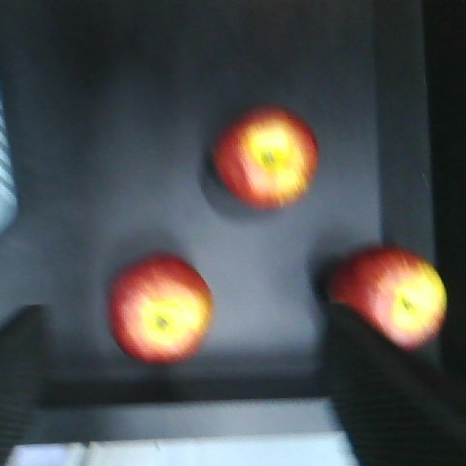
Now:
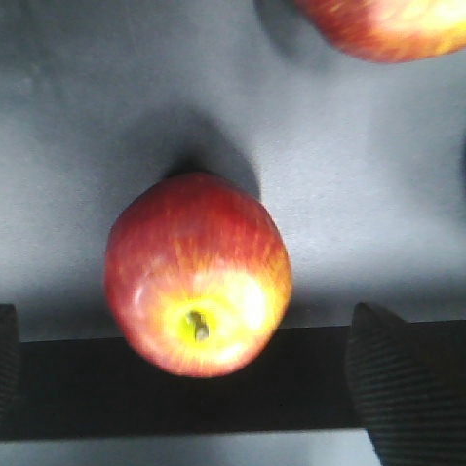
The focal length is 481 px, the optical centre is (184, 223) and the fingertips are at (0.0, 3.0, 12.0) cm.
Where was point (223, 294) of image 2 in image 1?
[178, 304]
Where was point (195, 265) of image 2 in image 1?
[166, 287]
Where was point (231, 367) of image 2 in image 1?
[178, 350]
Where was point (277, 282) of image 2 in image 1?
[206, 305]
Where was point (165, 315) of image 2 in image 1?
[146, 314]
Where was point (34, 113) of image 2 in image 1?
[73, 227]
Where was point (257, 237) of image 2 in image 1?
[198, 281]
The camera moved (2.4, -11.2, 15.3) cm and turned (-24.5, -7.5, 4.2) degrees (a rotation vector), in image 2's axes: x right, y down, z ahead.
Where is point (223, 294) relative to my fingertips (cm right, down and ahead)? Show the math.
In image 1: (178, 304)
Lens distortion: small
With the camera's turn undone = (178, 304) rotated by (24.5, 7.5, -4.2) degrees = (241, 92)
Shift in y = 92 − 294 = -202 px
Pixels from centre = 92 − 223 = -131 px
Depth = (focal length × move down − pixels from centre × move ahead) / shift = (481 × (-11.2) − (-131) × 15.3) / (-202) = (-5387.2 − (-2004.3)) / (-202) = -3382.9 / (-202) = 16.7 cm
Right of the camera = (x − centre x) × depth / focal length = (223 − 184) × 16.7 / 481 = 1.4 cm
Down from the camera = (y − centre y) × depth / focal length = (294 − 223) × 16.7 / 481 = 2.5 cm
Offset = (right, down, depth) − fingertips = (1.4, 2.5, 16.7) − (0.0, 3.0, 12.0) = (1.4, -0.5, 4.7) cm
Between the fingers? no
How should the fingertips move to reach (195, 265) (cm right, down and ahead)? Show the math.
In image 1: (166, 287)
Lens distortion: small
With the camera's turn undone = (166, 287) rotated by (24.5, 7.5, -4.2) degrees = (228, 75)
Shift in y = 75 − 265 = -190 px
Pixels from centre = 75 − 223 = -148 px
Depth = (focal length × move down − pixels from centre × move ahead) / shift = (481 × (-11.2) − (-148) × 15.3) / (-190) = (-5387.2 − (-2264.4)) / (-190) = -3122.8 / (-190) = 16.4 cm
Right of the camera = (x − centre x) × depth / focal length = (195 − 184) × 16.4 / 481 = 0.4 cm
Down from the camera = (y − centre y) × depth / focal length = (265 − 223) × 16.4 / 481 = 1.4 cm
Offset = (right, down, depth) − fingertips = (0.4, 1.4, 16.4) − (0.0, 3.0, 12.0) = (0.4, -1.6, 4.4) cm
Between the fingers? no
